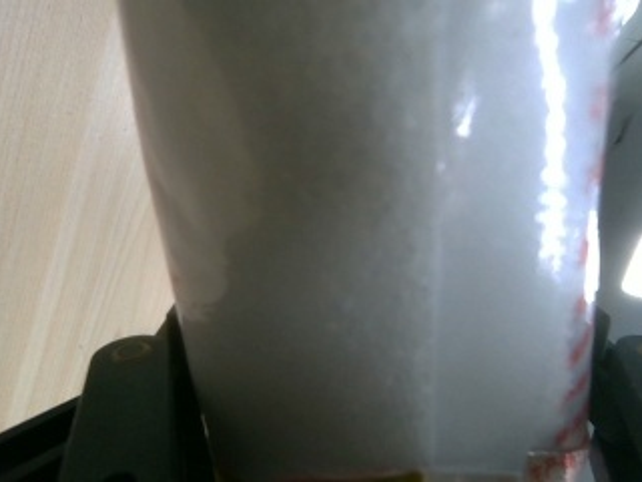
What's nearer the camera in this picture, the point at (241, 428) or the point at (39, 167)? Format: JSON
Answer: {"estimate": "point at (241, 428)"}
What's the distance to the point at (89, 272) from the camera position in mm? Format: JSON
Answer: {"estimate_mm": 237}
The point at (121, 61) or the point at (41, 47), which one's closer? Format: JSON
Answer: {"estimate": "point at (41, 47)"}
